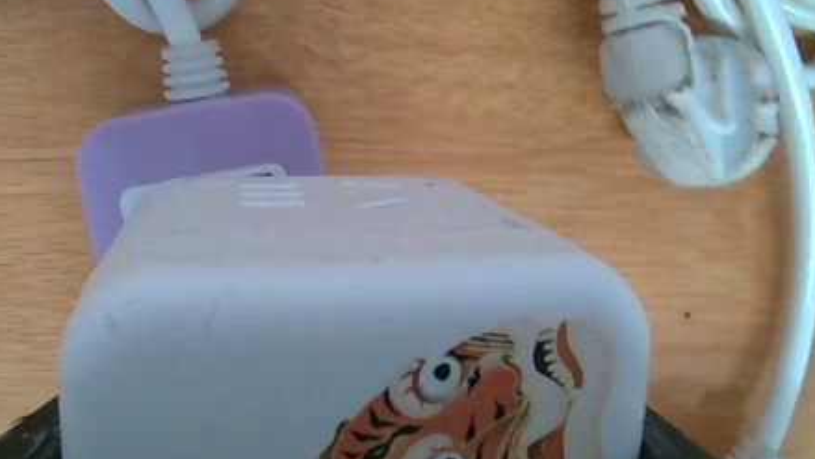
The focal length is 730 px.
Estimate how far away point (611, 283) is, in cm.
7.1
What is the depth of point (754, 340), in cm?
19.8
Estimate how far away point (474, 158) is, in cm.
18.2
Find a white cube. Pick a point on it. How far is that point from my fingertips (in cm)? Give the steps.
Where the fingertips would meet: at (348, 430), depth ≈ 9.5 cm
White cube: at (349, 367), depth ≈ 6.5 cm
Ahead = object depth − fingertip depth = 6.5 − 9.5 = -3.0 cm
Right of the fingertips ≈ 0.0 cm
Down from the fingertips ≈ -1.6 cm
Distance = √(ahead² + right² + down²) = √((-3.0)² + 0.0² + (-1.6)²) = 3.4 cm
